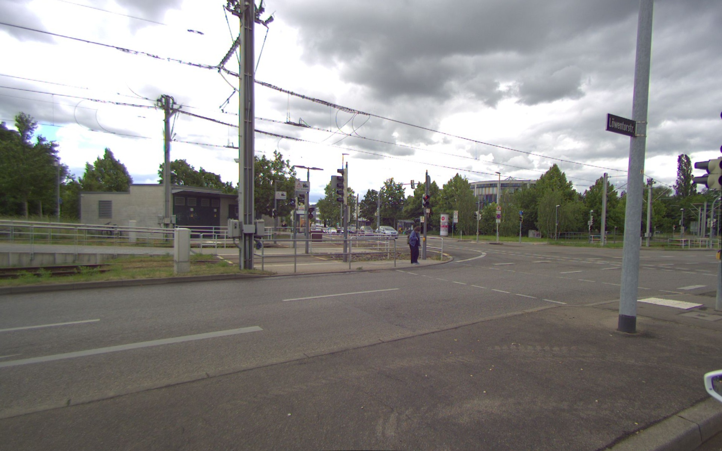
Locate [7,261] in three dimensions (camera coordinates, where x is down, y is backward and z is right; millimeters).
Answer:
(1069, -12458, -11981)

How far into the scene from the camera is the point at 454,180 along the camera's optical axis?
74890 mm

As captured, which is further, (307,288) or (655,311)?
(307,288)

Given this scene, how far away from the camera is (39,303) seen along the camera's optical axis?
6.56m

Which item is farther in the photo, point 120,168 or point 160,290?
point 120,168

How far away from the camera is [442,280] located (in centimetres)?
1017

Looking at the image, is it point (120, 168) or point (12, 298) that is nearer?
point (12, 298)

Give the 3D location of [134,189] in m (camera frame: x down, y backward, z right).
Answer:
(-2.77, -27.40, -16.95)

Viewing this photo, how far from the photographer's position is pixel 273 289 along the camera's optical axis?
27.8 feet

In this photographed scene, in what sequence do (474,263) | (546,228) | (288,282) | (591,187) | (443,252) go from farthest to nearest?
1. (591,187)
2. (546,228)
3. (443,252)
4. (474,263)
5. (288,282)

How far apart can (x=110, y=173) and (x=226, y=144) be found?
27697 millimetres

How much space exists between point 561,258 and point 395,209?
199 ft

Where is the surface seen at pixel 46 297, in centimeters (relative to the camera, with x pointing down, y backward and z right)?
(127, -711, -609)

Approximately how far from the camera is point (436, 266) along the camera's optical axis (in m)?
13.5

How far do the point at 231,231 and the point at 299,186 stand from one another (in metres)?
7.43

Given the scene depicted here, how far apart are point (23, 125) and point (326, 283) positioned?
27.6 m

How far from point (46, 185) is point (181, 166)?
78.5 ft

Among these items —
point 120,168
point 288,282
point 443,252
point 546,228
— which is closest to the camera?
point 288,282

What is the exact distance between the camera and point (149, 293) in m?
7.50

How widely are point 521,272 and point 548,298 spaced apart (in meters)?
4.53

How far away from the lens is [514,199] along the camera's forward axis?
214 ft

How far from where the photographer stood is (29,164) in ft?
94.0

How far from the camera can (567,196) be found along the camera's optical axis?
5842 centimetres
